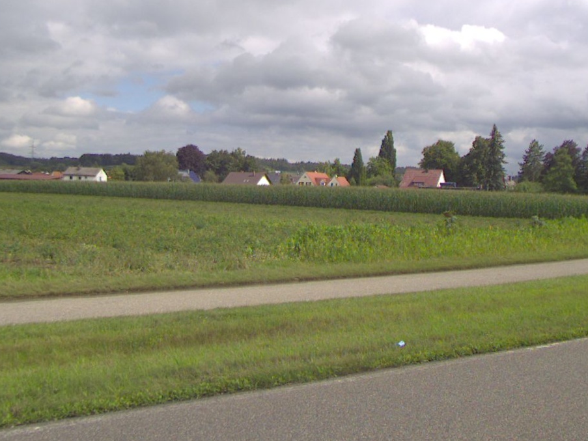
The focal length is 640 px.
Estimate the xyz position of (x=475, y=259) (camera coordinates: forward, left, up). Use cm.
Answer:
(1734, -475, -98)

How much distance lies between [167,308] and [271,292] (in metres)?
2.49

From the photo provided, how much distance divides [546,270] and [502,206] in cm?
4861

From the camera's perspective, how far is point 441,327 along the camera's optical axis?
25.3 feet

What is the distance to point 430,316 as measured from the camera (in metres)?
8.83

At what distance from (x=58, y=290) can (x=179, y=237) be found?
13987 millimetres

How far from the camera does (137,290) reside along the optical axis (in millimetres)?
10807

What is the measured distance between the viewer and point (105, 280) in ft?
37.2

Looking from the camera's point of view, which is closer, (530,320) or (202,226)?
(530,320)

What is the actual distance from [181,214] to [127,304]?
29.2 meters

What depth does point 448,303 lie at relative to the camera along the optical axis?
1020 cm

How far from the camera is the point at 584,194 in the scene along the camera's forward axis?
61.0 m

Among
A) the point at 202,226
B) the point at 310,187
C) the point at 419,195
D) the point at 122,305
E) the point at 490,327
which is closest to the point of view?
the point at 490,327

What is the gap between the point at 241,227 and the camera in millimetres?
28944

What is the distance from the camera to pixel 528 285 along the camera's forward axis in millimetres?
12198

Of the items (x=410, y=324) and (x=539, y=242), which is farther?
(x=539, y=242)

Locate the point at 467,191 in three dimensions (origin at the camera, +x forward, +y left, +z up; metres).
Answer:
(66.40, -17.53, 2.92)

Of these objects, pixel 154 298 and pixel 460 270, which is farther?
pixel 460 270

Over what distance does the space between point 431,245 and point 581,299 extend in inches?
320

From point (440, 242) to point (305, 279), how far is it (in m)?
7.27

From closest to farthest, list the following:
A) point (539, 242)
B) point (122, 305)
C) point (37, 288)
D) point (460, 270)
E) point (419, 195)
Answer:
point (122, 305)
point (37, 288)
point (460, 270)
point (539, 242)
point (419, 195)

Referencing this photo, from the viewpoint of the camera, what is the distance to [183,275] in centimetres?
1214

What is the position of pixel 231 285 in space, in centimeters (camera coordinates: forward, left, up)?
(1172, 116, -115)
